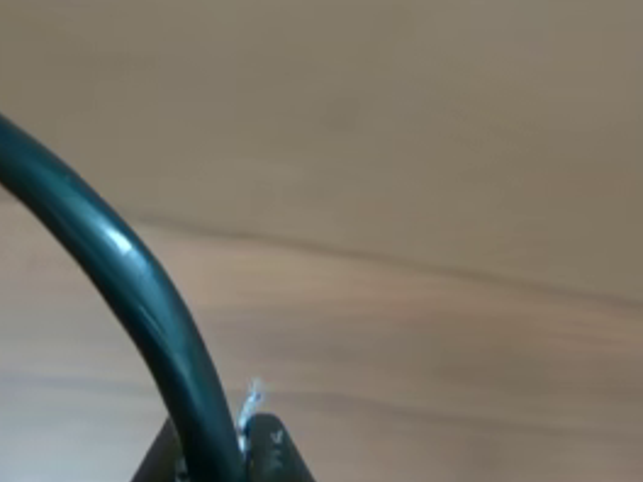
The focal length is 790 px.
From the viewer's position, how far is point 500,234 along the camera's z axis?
0.873 metres

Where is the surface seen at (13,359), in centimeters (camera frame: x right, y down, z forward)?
(-24.4, 9.4, 61.4)

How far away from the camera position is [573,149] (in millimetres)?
756

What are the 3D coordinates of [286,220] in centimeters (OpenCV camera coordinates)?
(-3.7, -2.1, 78.6)

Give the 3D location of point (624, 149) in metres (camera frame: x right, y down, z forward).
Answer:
(0.282, -0.087, 0.769)

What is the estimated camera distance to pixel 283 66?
1.974 feet

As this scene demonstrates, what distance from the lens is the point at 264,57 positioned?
59.1 centimetres

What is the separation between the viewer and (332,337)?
2.580ft

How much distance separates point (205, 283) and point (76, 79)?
0.243m

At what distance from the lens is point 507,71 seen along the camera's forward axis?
64.7 centimetres

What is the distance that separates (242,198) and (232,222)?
4.0 cm

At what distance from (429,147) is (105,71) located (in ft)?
0.979

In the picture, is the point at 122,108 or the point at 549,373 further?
the point at 549,373

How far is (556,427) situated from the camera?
87.5 cm

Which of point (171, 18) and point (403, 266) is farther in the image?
point (403, 266)

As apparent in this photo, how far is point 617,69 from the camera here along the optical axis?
664 mm

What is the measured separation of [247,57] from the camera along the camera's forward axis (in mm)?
588

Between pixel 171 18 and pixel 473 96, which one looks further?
pixel 473 96

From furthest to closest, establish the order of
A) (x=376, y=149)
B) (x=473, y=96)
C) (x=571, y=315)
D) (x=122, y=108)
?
(x=571, y=315)
(x=376, y=149)
(x=473, y=96)
(x=122, y=108)

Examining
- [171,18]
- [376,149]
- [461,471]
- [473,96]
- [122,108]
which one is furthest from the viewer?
[461,471]

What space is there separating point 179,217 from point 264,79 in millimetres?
203

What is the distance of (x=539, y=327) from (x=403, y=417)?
24.5cm

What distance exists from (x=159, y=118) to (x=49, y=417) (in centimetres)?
25.0
